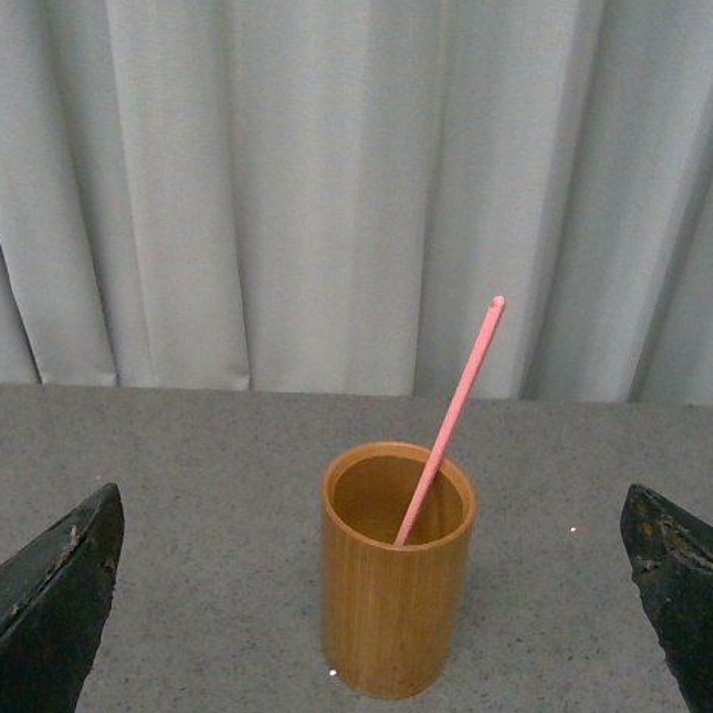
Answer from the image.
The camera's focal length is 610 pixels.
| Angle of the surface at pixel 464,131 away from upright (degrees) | 1° |
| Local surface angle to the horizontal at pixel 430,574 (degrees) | 89° |
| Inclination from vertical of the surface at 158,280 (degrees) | 7° |
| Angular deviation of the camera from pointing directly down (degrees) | 60° |
